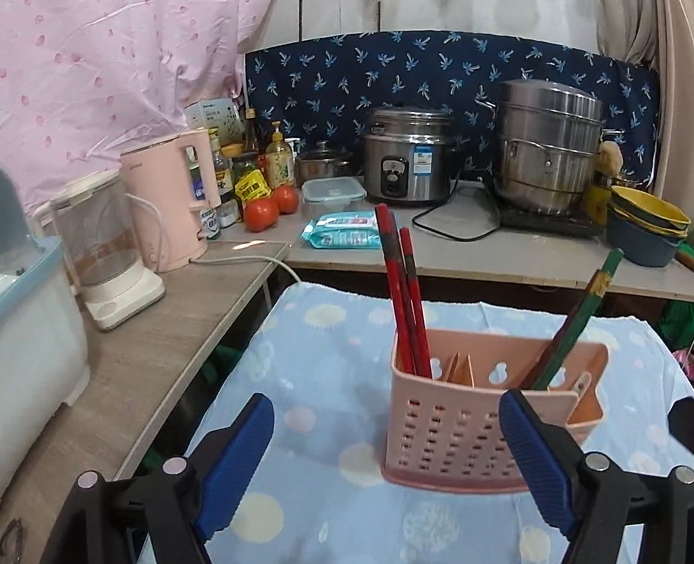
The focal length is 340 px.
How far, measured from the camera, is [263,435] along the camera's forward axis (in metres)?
0.10

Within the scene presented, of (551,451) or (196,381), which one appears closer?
(551,451)

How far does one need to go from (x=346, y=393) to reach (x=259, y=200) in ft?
1.83

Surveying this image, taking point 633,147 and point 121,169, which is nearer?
point 121,169

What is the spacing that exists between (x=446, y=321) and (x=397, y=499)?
0.29 metres

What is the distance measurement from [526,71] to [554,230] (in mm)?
558

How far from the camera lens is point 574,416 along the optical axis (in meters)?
0.24

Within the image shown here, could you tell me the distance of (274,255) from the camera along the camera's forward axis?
614 millimetres

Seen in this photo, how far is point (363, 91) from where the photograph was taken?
1002 millimetres

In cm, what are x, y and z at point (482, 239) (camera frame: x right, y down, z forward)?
(29.4, -9.6, 70.5)

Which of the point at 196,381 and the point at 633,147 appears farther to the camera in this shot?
the point at 633,147

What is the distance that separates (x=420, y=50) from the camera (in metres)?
0.88

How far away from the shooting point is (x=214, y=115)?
3.142ft

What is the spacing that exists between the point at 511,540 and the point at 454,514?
6.1 cm

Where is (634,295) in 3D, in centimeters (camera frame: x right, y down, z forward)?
(69.0, 2.3, 60.8)

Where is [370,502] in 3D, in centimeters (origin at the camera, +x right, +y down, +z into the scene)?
(1.7, 20.2, 26.7)

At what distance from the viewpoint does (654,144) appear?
706 millimetres

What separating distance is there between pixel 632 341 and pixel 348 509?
516mm

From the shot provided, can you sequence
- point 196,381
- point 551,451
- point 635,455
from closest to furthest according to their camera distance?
point 551,451 → point 635,455 → point 196,381

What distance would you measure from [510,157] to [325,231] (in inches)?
18.51

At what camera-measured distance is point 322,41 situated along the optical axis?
92.8 cm

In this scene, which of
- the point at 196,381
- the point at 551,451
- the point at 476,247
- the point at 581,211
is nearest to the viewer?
the point at 551,451

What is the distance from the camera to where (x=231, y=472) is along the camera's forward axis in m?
0.08
